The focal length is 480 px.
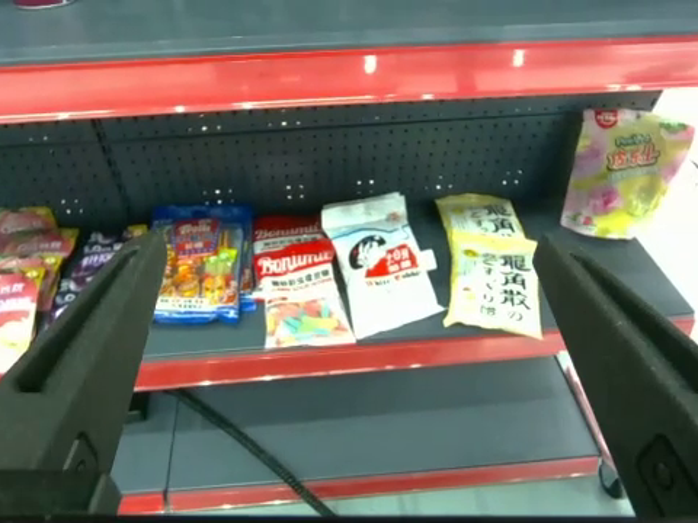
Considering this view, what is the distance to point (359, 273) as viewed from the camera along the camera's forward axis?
70.8 cm

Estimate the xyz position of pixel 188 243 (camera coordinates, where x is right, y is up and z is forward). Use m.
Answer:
(-0.255, 0.028, 0.743)

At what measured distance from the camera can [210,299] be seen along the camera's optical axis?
2.206 ft

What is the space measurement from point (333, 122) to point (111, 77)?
16.94 inches

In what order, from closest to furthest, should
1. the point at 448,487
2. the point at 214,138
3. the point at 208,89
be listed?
1. the point at 208,89
2. the point at 214,138
3. the point at 448,487

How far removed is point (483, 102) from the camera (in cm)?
75.7

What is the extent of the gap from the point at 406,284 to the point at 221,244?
295 mm

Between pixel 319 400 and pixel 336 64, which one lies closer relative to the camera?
pixel 336 64

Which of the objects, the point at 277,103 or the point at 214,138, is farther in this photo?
the point at 214,138

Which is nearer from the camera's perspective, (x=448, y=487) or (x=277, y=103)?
(x=277, y=103)

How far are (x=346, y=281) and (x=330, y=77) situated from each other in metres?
0.38

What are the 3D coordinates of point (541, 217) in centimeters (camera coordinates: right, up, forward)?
(34.3, 7.8, 87.0)

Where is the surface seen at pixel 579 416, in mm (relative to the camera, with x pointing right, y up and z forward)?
(490, -331, 1035)

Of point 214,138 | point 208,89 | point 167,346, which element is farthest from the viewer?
point 214,138

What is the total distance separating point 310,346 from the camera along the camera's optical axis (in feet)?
2.17

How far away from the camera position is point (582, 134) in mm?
774

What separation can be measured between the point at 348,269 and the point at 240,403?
48.3cm

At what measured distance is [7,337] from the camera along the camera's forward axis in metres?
0.63

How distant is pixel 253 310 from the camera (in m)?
0.69

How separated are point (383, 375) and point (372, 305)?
43.2cm

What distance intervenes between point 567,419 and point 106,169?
3.365ft

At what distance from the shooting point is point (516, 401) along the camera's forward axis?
1.05m

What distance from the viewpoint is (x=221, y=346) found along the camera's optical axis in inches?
25.68
